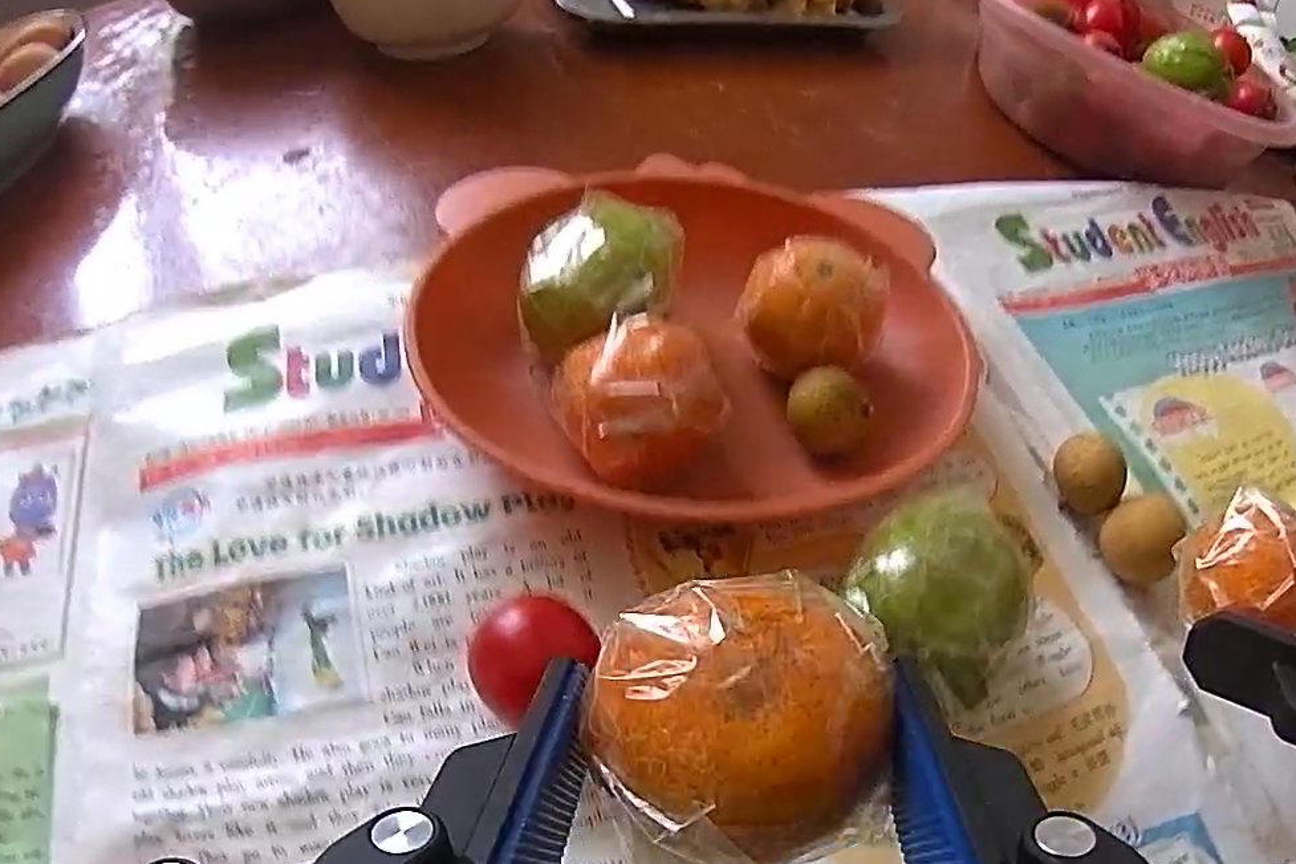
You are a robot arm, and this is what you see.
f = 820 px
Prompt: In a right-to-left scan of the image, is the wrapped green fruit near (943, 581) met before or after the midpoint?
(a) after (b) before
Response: (b)

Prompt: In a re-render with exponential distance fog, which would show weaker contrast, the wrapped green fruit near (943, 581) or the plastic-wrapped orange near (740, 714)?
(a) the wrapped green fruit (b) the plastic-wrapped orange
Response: (a)

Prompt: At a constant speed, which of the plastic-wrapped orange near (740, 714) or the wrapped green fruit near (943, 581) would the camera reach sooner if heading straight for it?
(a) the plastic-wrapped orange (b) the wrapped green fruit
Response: (a)

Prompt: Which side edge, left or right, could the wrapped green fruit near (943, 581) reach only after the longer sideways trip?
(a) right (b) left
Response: (b)

